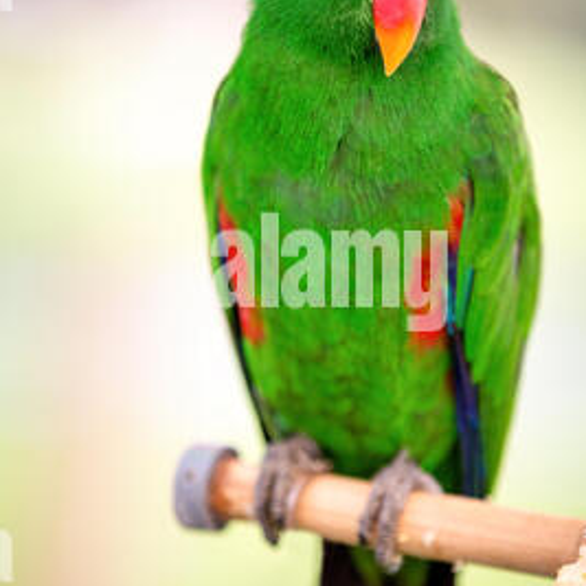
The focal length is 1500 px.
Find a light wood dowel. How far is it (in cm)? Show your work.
Position in the image: (415, 523)
Edges: (213, 488), (578, 549)
Apparent size = √((578 - 213)² + (549 - 488)²) = 370 px
Real size ≈ 13.6 cm
Depth = focal length × real size / apparent size = 1500 × 13.6 / 370 = 55.1 cm
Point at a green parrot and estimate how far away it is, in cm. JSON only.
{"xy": [354, 367], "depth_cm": 60.2}
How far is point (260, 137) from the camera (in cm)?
58.3
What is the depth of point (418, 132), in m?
0.572
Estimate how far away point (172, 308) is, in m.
0.798
